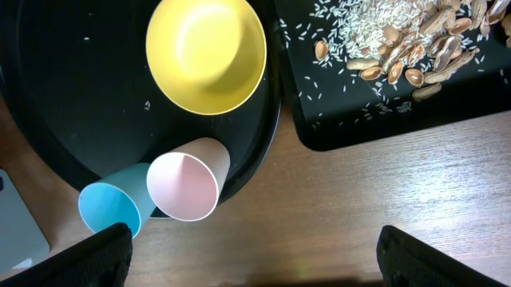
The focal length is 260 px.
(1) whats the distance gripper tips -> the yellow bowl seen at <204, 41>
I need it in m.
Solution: The distance separating the yellow bowl seen at <204, 41> from the fingertips is 0.245 m.
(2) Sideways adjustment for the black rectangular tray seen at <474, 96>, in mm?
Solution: The lateral shift required before the jaws line up with the black rectangular tray seen at <474, 96> is 223 mm to the right.
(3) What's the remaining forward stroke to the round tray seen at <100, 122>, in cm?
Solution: The approach depth from the fingertips to the round tray seen at <100, 122> is about 25.4 cm.
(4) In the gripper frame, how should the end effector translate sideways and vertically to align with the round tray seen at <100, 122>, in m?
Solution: Aligning the claw with the round tray seen at <100, 122> in the gripper's frame takes 0.208 m to the left and 0.048 m down.
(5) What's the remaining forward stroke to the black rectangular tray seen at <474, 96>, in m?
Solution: Along the tool axis, the black rectangular tray seen at <474, 96> sits beyond the tool tip by 0.186 m.
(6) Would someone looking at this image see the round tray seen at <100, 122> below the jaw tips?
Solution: No.
